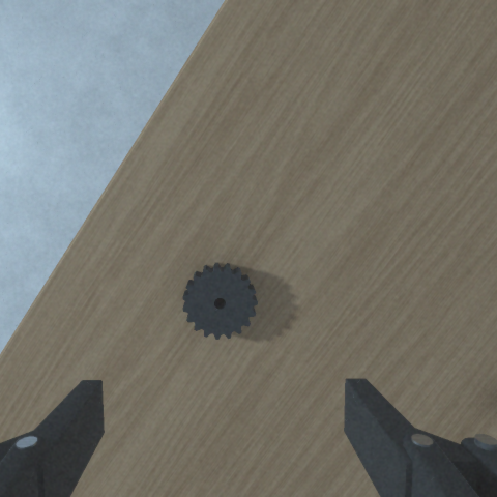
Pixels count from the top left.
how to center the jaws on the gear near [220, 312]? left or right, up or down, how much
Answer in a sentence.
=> Go 0.2 centimetres left and 0.7 centimetres up.
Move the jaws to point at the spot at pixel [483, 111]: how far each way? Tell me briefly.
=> 15.5 centimetres right and 12.6 centimetres up, then it's aligned.
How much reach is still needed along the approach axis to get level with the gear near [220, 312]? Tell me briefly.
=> 9.9 centimetres ahead.
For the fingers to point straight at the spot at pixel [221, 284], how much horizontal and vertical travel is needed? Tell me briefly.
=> Approximately 0.1 centimetres left and 2.4 centimetres up.
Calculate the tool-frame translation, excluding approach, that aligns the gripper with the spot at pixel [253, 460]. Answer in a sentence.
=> Translate 2.0 centimetres right and 10.0 centimetres down.
